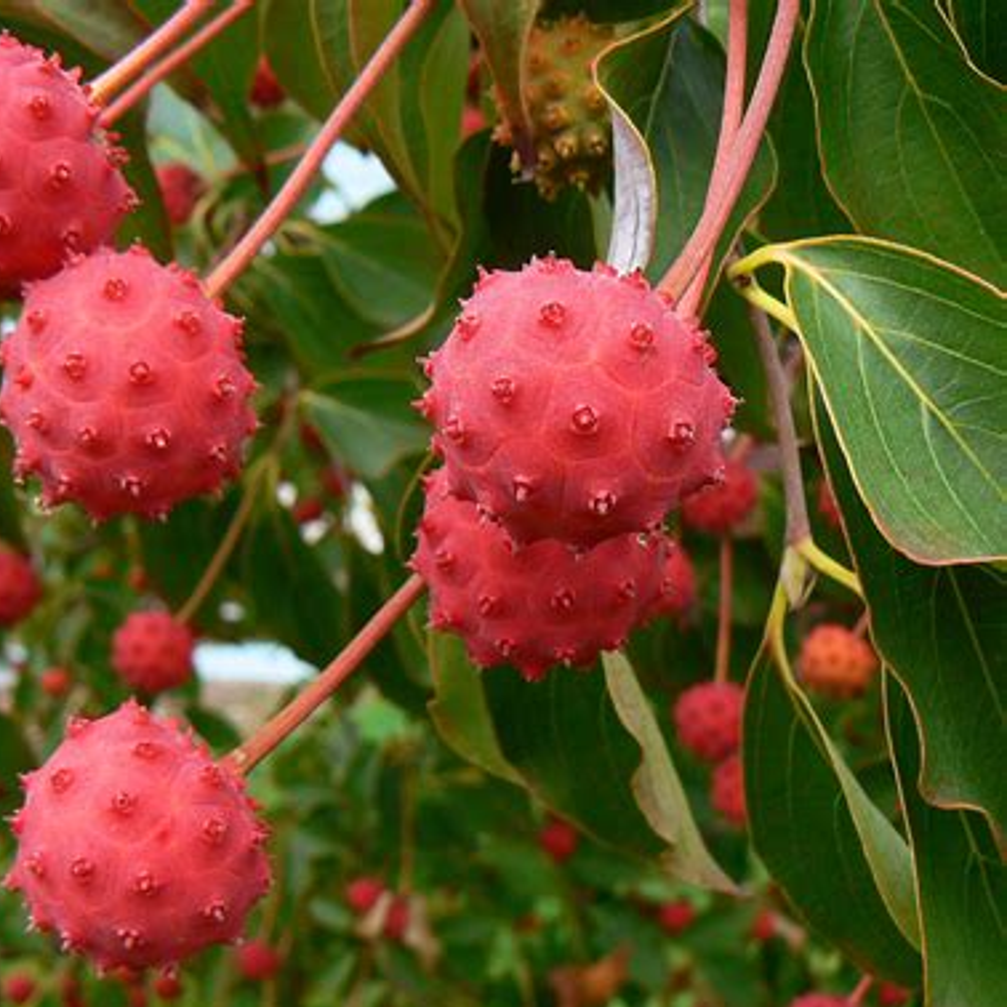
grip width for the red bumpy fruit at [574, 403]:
2 cm
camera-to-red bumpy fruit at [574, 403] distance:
22 cm
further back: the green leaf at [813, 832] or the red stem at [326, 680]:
The green leaf
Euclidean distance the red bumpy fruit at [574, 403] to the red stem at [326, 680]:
4 cm
